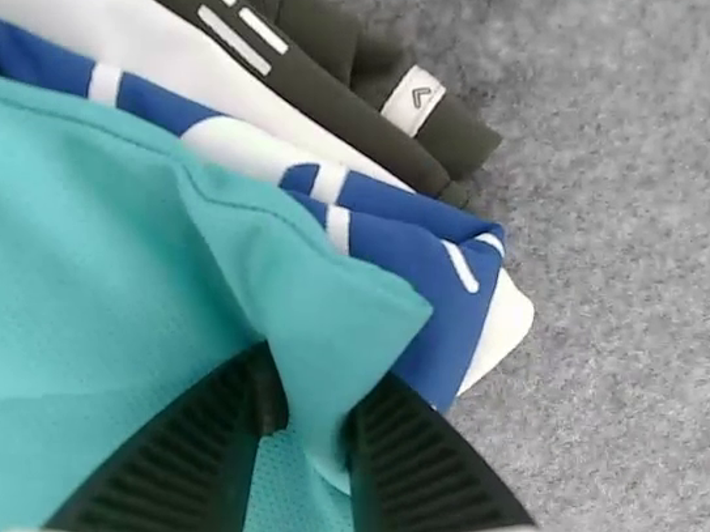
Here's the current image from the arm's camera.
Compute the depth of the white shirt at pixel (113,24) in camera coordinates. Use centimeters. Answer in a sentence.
The distance between the lens and the white shirt at pixel (113,24) is 12 cm.

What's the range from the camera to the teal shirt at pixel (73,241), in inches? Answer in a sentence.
The camera is separated from the teal shirt at pixel (73,241) by 5 in.

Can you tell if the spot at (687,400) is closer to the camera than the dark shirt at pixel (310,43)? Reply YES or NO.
NO

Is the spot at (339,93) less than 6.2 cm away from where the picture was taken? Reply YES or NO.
NO

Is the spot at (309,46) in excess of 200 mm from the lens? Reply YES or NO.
NO

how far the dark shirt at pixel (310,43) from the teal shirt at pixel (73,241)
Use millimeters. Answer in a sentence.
A string stretched from the dark shirt at pixel (310,43) to the teal shirt at pixel (73,241) would measure 66 mm.

